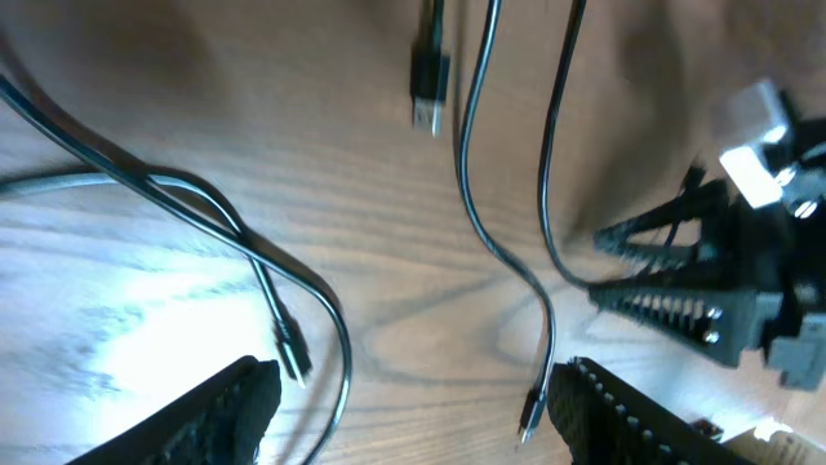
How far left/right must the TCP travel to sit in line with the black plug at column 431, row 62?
Right: 0.7 cm
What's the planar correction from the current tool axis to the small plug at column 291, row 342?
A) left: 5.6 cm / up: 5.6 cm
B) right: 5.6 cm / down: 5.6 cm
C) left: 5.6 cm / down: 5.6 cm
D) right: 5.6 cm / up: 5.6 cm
C
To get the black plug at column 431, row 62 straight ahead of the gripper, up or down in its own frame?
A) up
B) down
A
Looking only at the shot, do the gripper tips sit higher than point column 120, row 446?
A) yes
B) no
A
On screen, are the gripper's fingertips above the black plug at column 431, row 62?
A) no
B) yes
A
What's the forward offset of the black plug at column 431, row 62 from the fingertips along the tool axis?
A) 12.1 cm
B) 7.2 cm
A
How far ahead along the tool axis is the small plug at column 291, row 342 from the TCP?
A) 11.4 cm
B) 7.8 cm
B
